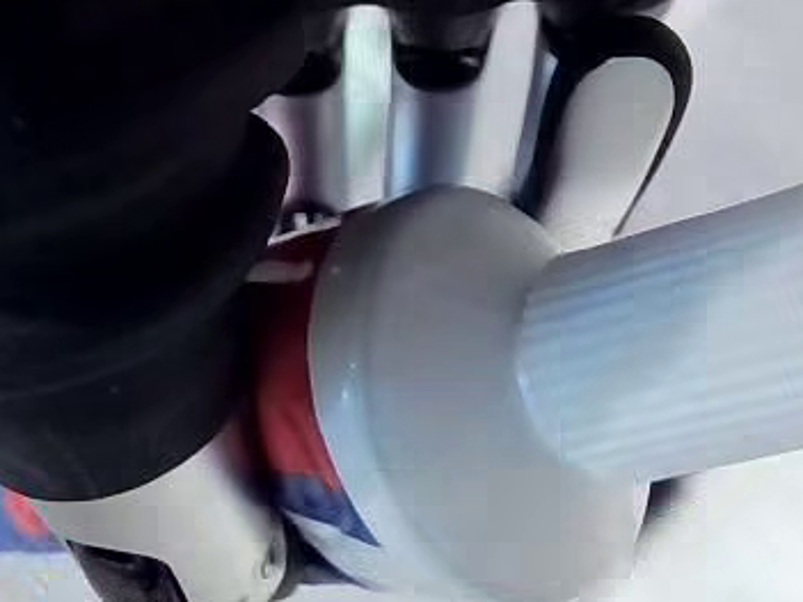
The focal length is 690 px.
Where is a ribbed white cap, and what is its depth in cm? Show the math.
Pixel: (737, 333)
Edge pixels: (686, 223), (736, 460)
Size in the image = sqrt((736 - 686)**2 + (460 - 223)**2) = 242 px
Real size ~ 2.7 cm
Distance from the camera = focal length * real size / size in the image = 690 * 2.7 / 242 = 7.7 cm
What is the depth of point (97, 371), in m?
0.062
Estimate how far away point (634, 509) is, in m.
0.093
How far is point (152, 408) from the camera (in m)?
0.070
